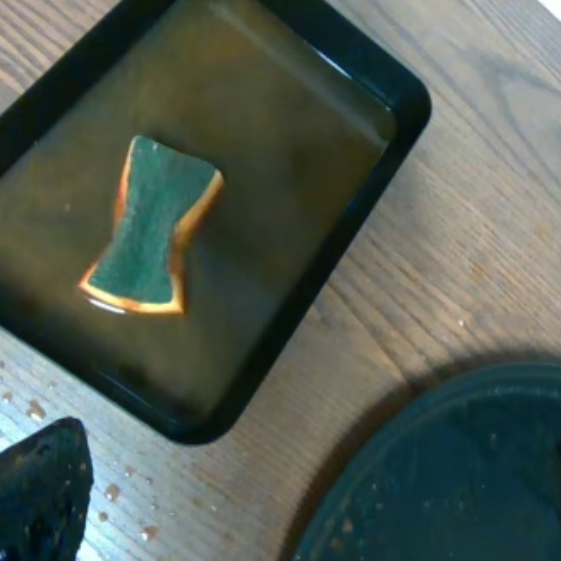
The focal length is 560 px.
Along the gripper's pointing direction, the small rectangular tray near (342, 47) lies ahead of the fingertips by 0.33 metres.
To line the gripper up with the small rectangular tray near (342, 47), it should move 0.01 metres right and 0.03 metres up.
